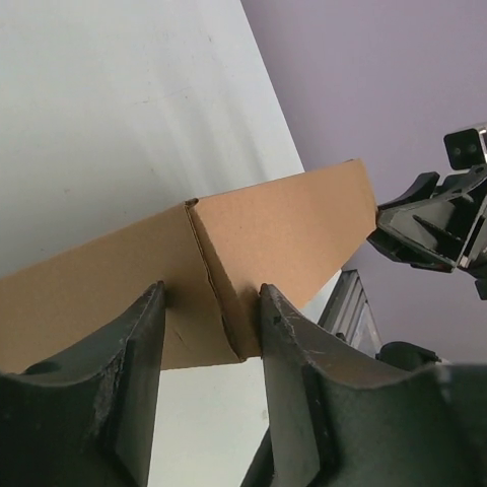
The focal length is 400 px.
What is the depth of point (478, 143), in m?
0.393
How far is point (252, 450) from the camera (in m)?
0.436
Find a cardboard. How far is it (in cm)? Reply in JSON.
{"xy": [287, 232], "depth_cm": 19.2}
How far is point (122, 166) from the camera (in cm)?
37.1
